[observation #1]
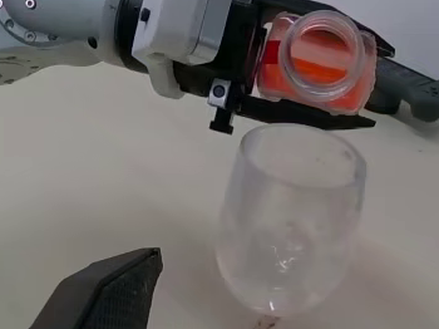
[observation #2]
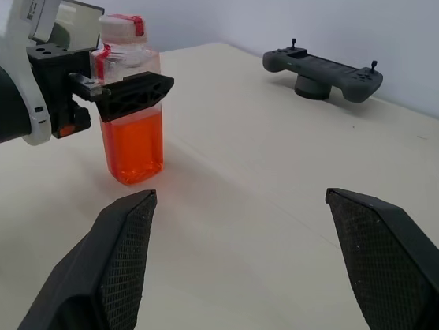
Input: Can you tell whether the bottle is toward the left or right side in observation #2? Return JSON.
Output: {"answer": "left"}
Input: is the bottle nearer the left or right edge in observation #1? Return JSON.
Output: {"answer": "right"}
